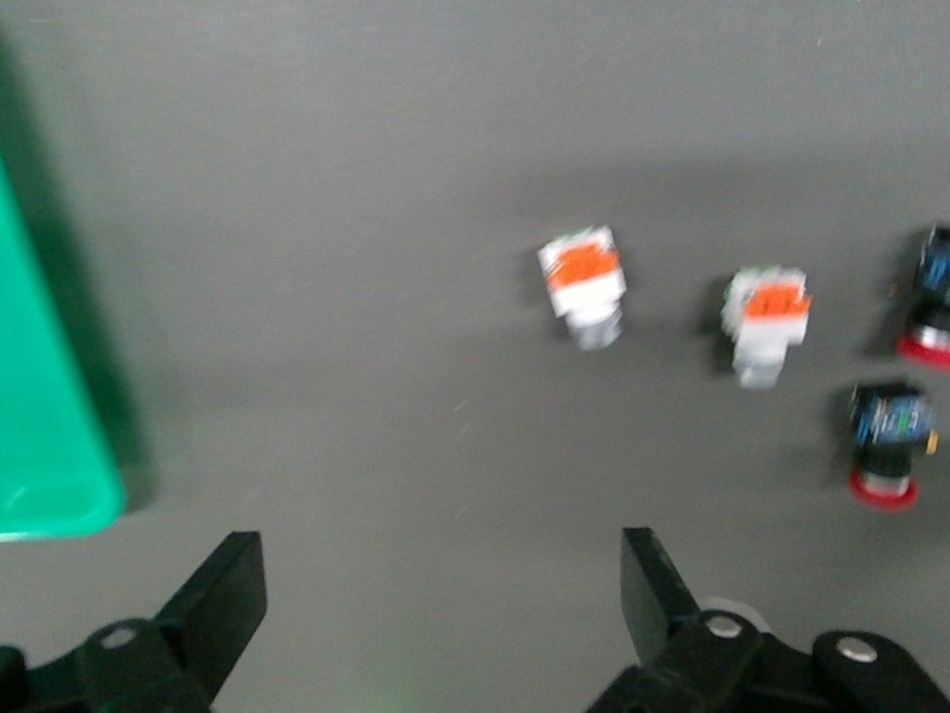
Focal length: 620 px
[INFO] the smooth green tray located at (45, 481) left-right relation to gripper: left
[INFO] TCP approach distance the smooth green tray: 25.9 centimetres
